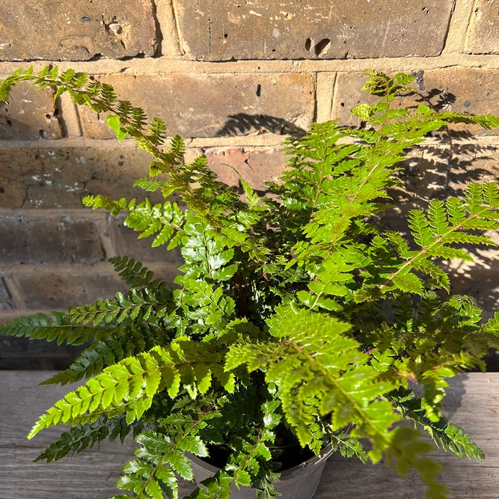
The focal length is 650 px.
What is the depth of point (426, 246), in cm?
51.4
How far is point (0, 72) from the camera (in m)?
0.600
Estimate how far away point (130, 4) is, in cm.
56.5
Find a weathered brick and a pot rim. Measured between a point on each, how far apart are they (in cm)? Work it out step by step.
Weathered brick: pixel (212, 102), depth ≈ 60.7 cm
Pot rim: pixel (283, 473), depth ≈ 52.1 cm
Difference across the image ≈ 32.3 cm
Depth difference = 60.7 - 52.1 = 8.6 cm
Total distance = sqrt(difference across the image^2 + depth difference^2) = sqrt(32.3^2 + 8.6^2) = 33.4 cm
